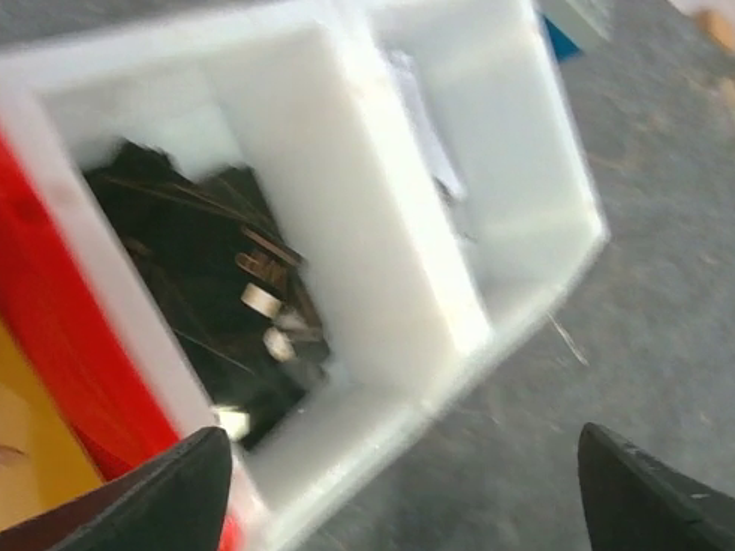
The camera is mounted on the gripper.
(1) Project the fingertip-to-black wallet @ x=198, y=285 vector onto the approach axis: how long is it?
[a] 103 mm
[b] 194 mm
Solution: [a]
